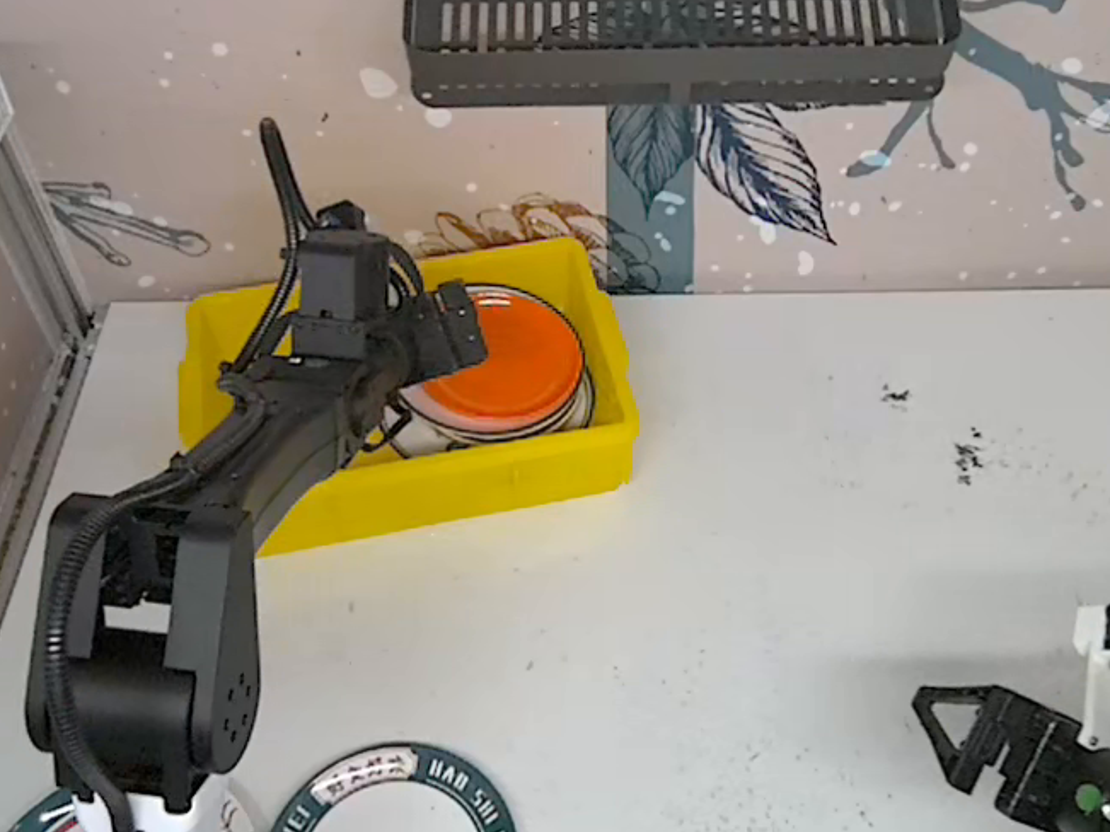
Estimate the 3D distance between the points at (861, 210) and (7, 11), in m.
0.795
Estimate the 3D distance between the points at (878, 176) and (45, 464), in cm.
85.6
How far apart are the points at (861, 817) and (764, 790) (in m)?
0.072
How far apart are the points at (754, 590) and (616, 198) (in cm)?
41.5
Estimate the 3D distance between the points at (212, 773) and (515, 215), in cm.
75.2
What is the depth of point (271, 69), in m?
1.100
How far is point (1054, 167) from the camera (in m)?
1.188
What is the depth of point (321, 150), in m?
1.160
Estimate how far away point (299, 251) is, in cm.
83.4
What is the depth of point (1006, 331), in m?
1.241
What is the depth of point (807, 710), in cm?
96.2
